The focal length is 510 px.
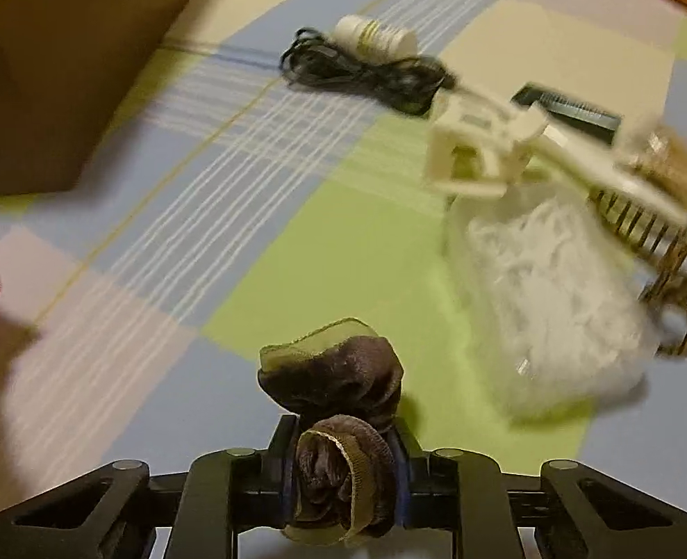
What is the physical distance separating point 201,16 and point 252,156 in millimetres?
196

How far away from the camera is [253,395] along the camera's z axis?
0.183 metres

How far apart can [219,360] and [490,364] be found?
0.327 feet

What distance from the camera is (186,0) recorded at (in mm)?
384

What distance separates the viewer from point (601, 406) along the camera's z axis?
0.556 feet

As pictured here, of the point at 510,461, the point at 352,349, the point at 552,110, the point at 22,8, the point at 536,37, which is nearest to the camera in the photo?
the point at 352,349

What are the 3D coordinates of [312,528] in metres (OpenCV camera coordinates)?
(-0.007, 0.056, 0.107)

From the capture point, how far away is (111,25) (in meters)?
0.273

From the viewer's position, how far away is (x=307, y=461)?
106 millimetres

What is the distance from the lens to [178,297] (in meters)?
0.210

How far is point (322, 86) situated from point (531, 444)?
0.226 metres

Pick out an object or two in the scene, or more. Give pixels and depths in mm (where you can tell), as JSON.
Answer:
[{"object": "white plastic clip", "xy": [484, 152], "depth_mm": 186}, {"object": "clear bag", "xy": [553, 298]}]

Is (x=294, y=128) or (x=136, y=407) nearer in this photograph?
(x=136, y=407)

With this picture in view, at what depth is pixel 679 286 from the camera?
181 mm

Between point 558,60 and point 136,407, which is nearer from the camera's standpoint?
point 136,407

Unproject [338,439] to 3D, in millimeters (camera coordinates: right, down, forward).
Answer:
(-1, 33, 105)

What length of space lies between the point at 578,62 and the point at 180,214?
265 mm

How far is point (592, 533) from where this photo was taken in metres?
0.063
